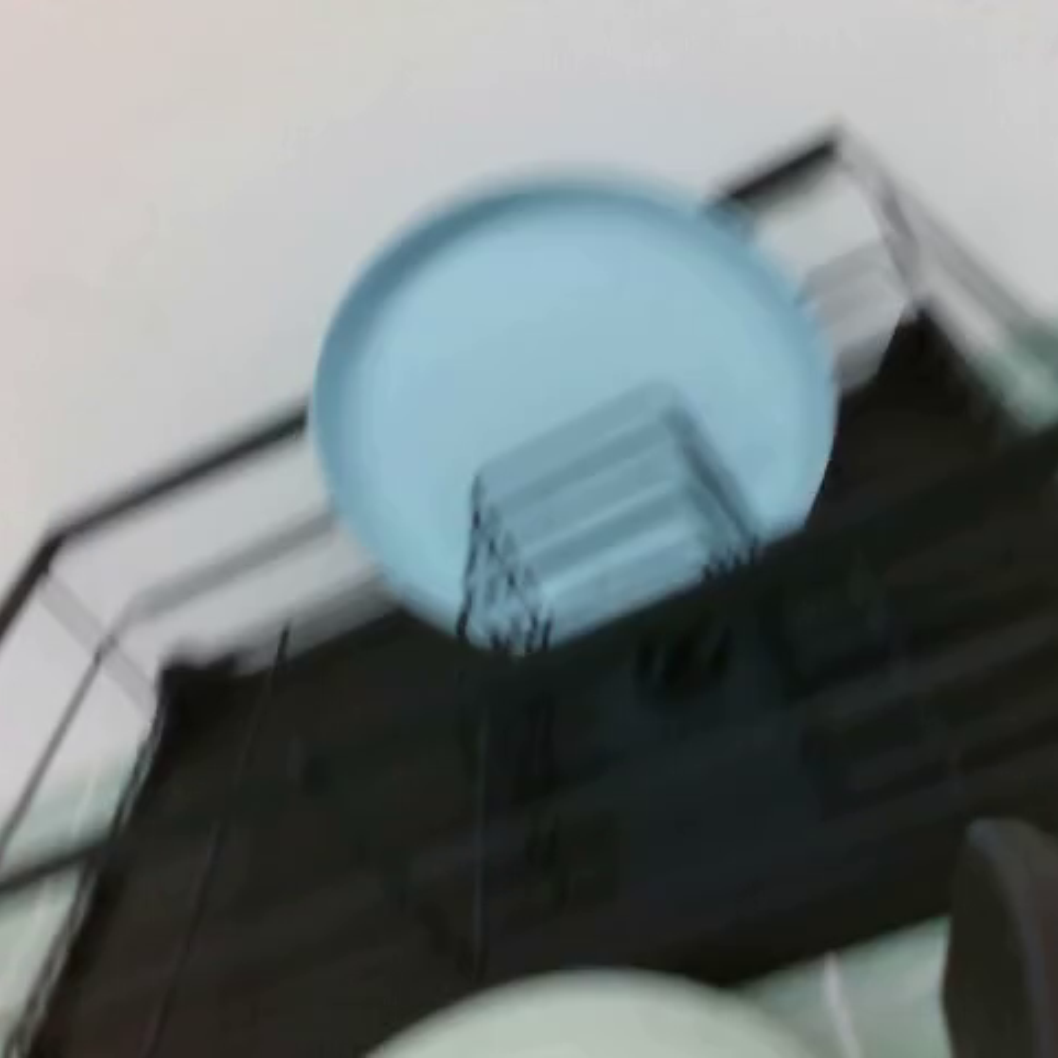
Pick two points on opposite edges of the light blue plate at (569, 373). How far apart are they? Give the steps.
Real span ≈ 19.0 cm
Edges: (338, 512), (791, 285)
Apparent span = √((791 − 338)² + (512 − 285)²) = 507 px
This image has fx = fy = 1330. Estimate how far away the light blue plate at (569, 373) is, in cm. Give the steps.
Depth = focal length × real span ÷ apparent span = 1330 × 19.0 ÷ 507 = 49.8 cm
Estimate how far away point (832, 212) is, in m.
0.58
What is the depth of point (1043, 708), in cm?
40.5
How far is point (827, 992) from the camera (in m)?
0.38
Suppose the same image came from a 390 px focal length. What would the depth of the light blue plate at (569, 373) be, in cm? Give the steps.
Depth = focal length × real span ÷ apparent span = 390 × 19.0 ÷ 507 = 14.6 cm
